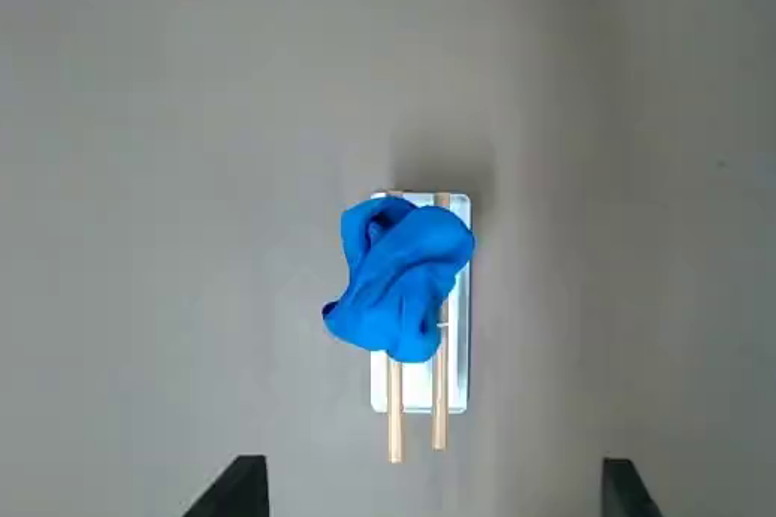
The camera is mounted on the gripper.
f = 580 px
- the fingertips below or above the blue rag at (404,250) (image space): below
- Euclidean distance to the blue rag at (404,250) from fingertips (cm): 32
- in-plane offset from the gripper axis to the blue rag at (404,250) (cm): 5 to the left, 4 up
